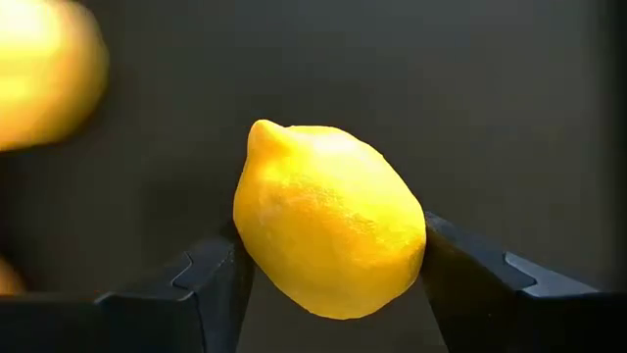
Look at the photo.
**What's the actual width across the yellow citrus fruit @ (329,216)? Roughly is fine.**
Width-wise, the yellow citrus fruit @ (329,216) comes in at 0.05 meters.

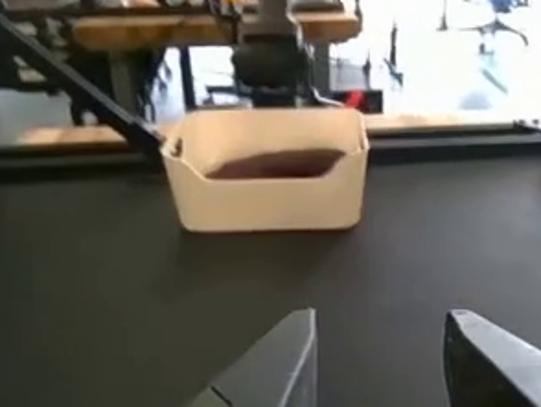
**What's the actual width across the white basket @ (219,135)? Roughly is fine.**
Width-wise, the white basket @ (219,135) comes in at 0.19 meters.

